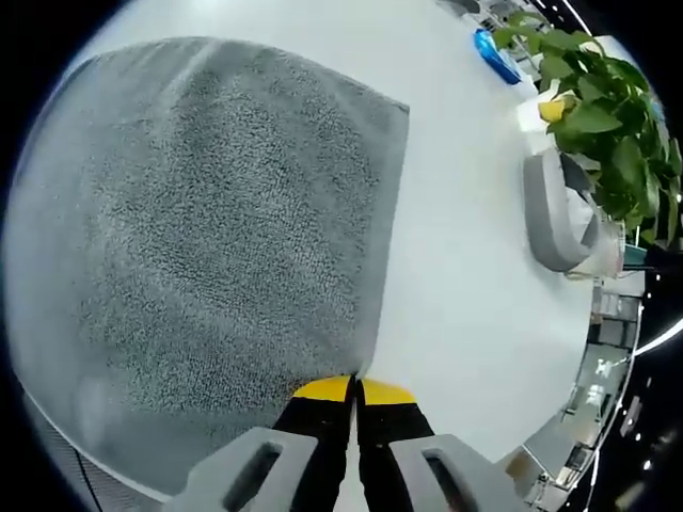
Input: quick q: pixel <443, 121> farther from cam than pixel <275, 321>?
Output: yes
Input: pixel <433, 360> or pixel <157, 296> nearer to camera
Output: pixel <157, 296>
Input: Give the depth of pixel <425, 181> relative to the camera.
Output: 14.6 cm
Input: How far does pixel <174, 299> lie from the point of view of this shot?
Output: 7.5 cm
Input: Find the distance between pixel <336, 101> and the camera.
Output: 10.9 cm
